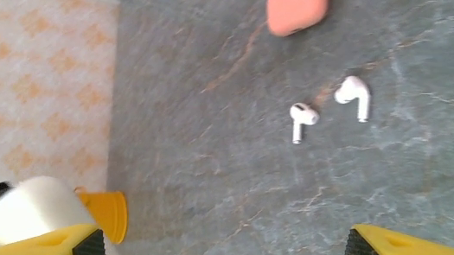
Assuming x increases rightward, does the closed coral-red case @ (297, 3) have a larger x-coordinate than the image's centre pixel?
yes
Would tapping the white case @ (30, 207) from the left move it closer to the middle of the image?
yes
